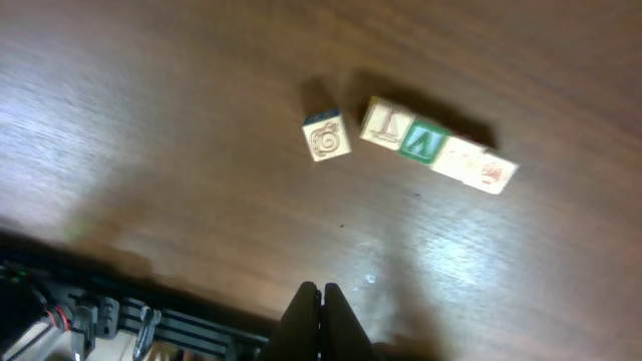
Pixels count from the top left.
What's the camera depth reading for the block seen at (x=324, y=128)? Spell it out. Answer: ten inches
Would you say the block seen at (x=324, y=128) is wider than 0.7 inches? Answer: yes
